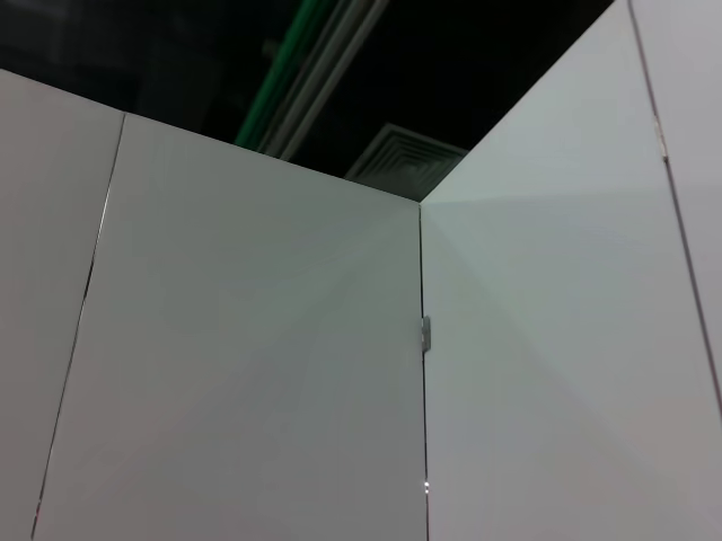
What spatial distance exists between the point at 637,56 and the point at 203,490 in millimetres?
563

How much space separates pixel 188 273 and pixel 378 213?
279 millimetres

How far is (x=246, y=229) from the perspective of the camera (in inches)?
31.78

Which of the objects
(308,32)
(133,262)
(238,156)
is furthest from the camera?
(308,32)

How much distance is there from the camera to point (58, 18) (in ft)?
7.672

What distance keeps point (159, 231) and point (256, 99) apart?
2000mm

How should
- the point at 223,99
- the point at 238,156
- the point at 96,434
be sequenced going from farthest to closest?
the point at 223,99 > the point at 238,156 > the point at 96,434

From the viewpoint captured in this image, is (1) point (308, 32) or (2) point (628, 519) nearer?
(2) point (628, 519)

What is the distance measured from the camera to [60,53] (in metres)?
2.483

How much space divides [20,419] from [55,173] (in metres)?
0.270

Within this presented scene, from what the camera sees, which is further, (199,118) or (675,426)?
(199,118)

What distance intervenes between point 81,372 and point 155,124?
0.321m

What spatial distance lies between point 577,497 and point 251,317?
1.260 feet

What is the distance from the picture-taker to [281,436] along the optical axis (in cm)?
71.2

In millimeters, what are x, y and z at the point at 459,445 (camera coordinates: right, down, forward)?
(98, 186, 737)

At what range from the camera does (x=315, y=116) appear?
261.1 cm

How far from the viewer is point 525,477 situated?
2.047 ft

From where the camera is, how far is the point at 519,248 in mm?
717

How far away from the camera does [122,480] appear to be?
0.620m

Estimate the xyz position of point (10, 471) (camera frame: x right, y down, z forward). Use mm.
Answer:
(-302, 168, 582)

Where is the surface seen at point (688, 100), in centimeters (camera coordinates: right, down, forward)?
(25.4, -13.7, 54.7)

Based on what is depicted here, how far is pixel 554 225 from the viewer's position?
2.197ft

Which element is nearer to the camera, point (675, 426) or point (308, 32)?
point (675, 426)
